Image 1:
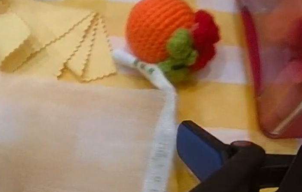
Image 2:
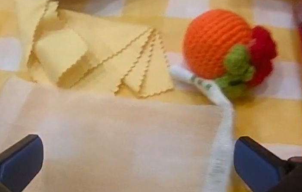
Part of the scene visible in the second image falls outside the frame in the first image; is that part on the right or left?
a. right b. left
b
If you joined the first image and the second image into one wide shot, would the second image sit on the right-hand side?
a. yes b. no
b
